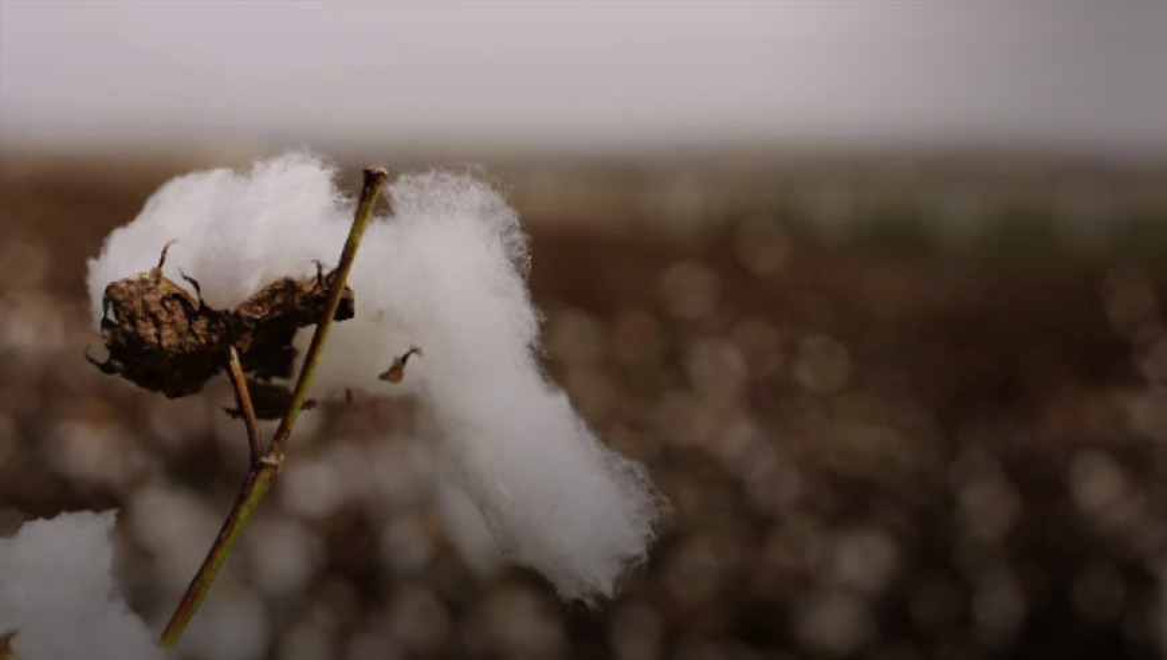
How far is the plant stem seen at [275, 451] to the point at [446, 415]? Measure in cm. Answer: ~5.2 centimeters.
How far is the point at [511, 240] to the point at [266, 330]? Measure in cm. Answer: ~5.6 centimeters.
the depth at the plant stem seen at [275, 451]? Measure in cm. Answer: ~28.3 centimeters.
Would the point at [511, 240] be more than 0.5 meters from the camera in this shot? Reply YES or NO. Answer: NO.
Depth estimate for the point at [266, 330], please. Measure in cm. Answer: ~30.8 centimeters.
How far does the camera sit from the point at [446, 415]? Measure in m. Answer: ~0.328 meters.
